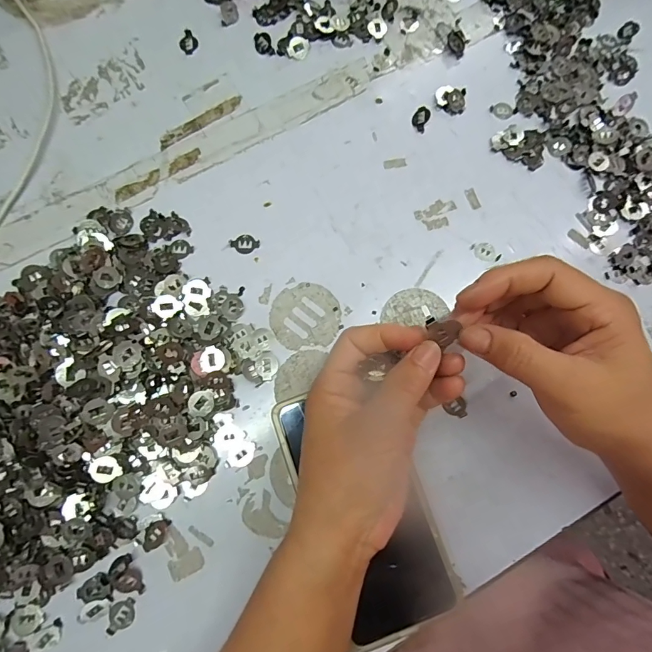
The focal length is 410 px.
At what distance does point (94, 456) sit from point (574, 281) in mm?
313

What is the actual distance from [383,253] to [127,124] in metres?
0.243

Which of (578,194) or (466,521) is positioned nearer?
(466,521)

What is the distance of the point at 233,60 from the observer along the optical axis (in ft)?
1.180

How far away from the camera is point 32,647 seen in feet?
0.862

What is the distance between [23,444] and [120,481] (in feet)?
0.215

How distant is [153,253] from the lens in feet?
1.044

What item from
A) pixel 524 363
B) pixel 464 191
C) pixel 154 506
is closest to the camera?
pixel 524 363

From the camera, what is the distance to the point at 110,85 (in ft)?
1.160

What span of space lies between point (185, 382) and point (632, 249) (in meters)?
0.362

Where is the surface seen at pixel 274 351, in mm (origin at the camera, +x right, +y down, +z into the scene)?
(-38, 19, 307)

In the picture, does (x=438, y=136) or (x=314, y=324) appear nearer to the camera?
(x=314, y=324)

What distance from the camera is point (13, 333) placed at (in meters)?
0.292

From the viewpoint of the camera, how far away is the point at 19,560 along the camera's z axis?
10.50 inches

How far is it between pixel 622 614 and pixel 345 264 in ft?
0.953

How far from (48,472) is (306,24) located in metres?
0.413

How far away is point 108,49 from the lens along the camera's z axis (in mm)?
360

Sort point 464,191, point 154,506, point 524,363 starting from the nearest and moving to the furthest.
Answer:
1. point 524,363
2. point 154,506
3. point 464,191

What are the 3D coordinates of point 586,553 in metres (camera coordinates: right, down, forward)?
(0.259, 0.226, 0.406)

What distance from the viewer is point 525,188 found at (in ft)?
1.116

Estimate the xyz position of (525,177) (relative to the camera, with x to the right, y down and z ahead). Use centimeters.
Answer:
(16.7, -12.4, 34.2)

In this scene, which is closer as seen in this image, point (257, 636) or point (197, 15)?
point (257, 636)

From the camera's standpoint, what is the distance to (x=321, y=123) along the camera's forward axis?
35.1 cm
